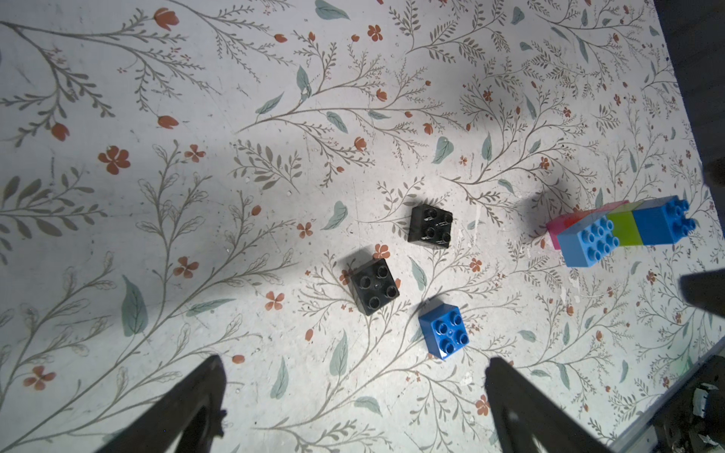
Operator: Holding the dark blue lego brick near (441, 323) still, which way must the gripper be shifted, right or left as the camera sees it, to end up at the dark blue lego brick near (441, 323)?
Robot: right
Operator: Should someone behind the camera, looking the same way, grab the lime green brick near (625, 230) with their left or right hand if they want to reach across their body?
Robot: left
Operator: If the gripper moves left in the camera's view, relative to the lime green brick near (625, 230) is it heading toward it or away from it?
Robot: away from it
